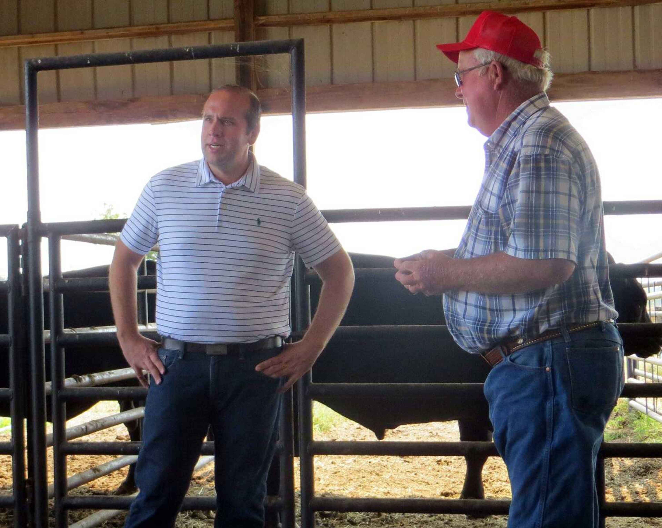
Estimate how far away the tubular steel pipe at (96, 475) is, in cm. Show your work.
Edge pixels: (48, 492), (137, 456)
True size ≈ 40.2 cm
Size in the image = sqrt((137 - 48)^2 + (492 - 456)^2) = 96 px
Focal length ≈ 700 px
Distance = focal length * true size / size in the image = 700 * 40.2 / 96 = 293.1 cm
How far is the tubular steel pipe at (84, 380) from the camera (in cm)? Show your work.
Edge pixels: (44, 387), (134, 373)
True size ≈ 37.7 cm
Size in the image = sqrt((134 - 44)^2 + (387 - 373)^2) = 91 px
Distance = focal length * true size / size in the image = 700 * 37.7 / 91 = 290.0 cm
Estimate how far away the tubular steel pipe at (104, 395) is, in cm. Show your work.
Edge pixels: (60, 394), (147, 393)
True size ≈ 29.8 cm
Size in the image = sqrt((147 - 60)^2 + (394 - 393)^2) = 87 px
Distance = focal length * true size / size in the image = 700 * 29.8 / 87 = 239.8 cm
